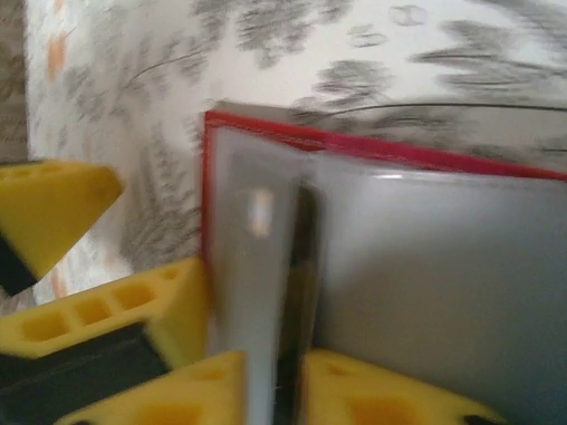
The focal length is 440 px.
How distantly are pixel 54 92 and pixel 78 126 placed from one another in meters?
0.09

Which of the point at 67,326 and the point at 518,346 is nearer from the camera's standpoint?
the point at 518,346

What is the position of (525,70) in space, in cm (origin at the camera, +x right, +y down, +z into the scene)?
(3.8, -2.2, 6.8)

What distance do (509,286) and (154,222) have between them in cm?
15.9

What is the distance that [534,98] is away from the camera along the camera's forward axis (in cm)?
6.8

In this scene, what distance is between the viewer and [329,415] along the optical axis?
66mm

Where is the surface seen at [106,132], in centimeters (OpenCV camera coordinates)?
(-10.1, -4.6, 24.5)

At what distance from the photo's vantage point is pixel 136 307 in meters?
0.12

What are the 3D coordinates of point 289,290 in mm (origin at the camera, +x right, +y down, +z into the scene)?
(1, 18, 104)

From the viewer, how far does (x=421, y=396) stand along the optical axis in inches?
2.77

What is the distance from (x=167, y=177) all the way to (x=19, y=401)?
0.10m

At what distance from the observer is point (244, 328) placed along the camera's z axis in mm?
122

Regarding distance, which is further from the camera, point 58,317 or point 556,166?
point 58,317

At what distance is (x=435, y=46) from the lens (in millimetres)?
80

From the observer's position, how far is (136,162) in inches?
8.23

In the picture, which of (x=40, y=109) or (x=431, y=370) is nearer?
(x=431, y=370)

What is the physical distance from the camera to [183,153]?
16.7 centimetres

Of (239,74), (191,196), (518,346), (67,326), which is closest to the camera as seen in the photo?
(518,346)

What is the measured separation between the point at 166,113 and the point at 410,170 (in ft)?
0.41

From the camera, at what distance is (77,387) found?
0.10 metres

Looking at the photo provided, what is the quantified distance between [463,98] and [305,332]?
60 millimetres

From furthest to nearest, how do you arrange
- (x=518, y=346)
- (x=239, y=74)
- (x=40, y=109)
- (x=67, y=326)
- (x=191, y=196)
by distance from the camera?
(x=40, y=109) → (x=191, y=196) → (x=239, y=74) → (x=67, y=326) → (x=518, y=346)

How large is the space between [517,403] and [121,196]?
20.9 centimetres
